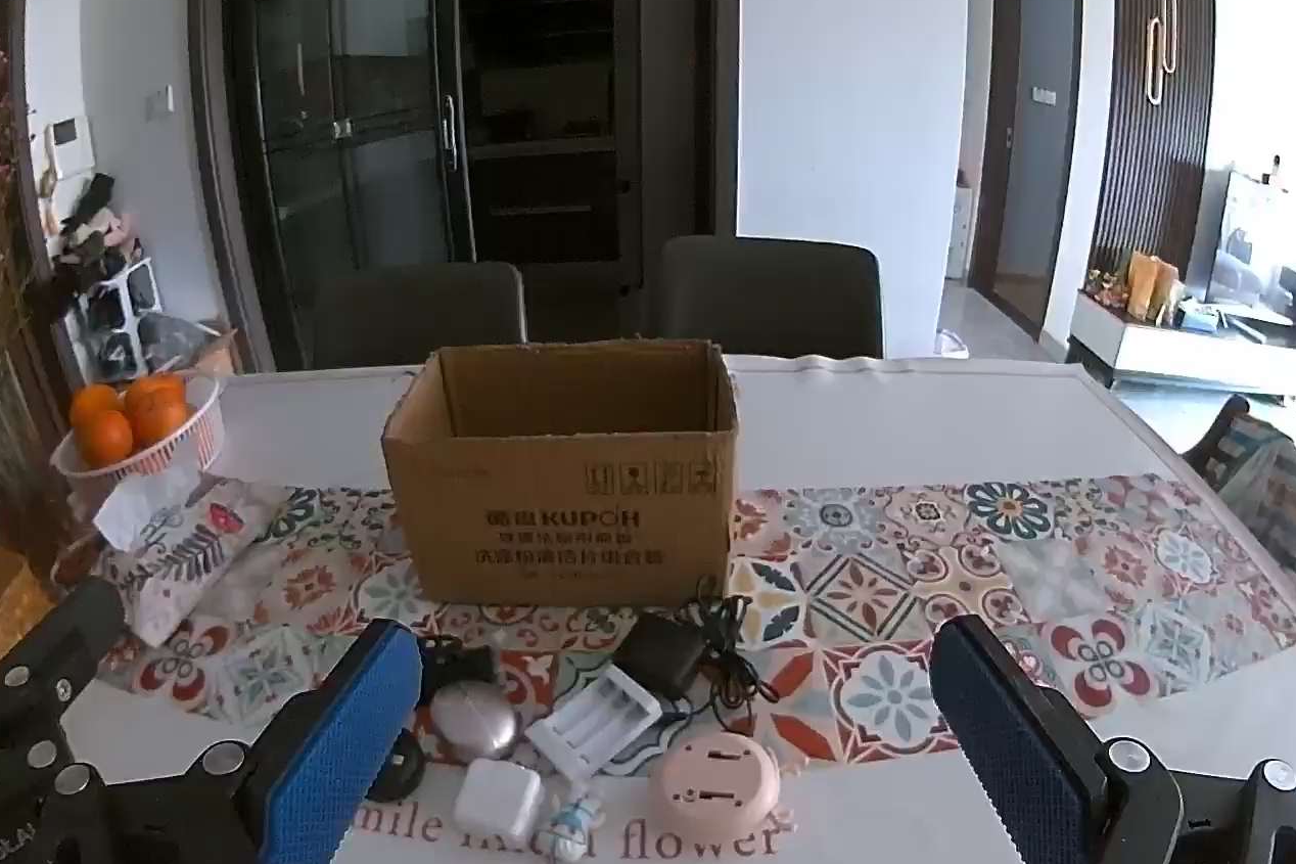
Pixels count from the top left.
Assess: is the open cardboard box at pixel <562, 486> narrow enough for a finger spread of 100 millimeters? Answer in JSON. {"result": false}
Where is the open cardboard box at pixel <562, 486> vertically in the frame compared to the white battery holder at pixel <595, 719>, up or down? Answer in JSON. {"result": "up"}
Which way, up or down in the image, would the open cardboard box at pixel <562, 486> have to slide to end up at the white charger cube at pixel <498, 799>? Answer in JSON. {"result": "down"}
